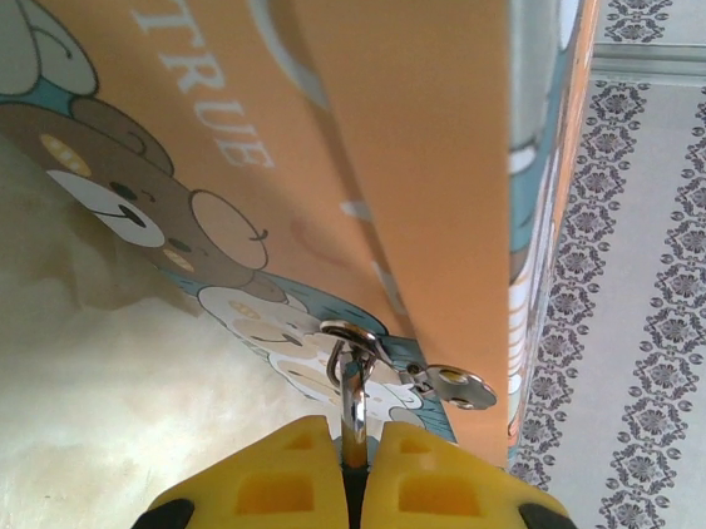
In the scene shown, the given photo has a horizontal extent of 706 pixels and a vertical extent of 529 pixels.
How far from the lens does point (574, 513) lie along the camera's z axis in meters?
0.624

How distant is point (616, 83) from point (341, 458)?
0.799 m

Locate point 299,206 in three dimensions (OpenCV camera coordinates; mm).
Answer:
(-6, -7, 57)

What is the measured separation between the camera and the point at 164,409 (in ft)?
0.409

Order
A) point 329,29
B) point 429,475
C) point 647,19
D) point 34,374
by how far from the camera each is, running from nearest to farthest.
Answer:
point 329,29 → point 429,475 → point 34,374 → point 647,19

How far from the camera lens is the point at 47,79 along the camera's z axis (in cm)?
5.4

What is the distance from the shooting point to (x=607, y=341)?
2.139 feet

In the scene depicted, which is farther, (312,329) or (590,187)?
(590,187)

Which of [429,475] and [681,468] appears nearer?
[429,475]

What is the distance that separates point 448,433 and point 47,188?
109mm

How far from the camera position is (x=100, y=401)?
10.6cm

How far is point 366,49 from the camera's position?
0.036m

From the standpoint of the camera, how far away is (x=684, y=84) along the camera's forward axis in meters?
0.677

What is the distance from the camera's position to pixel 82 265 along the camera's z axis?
0.314ft

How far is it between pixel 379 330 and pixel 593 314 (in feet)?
2.192

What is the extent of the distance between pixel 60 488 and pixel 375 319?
7.9 cm

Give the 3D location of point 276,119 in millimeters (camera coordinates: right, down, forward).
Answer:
(-7, -13, 45)
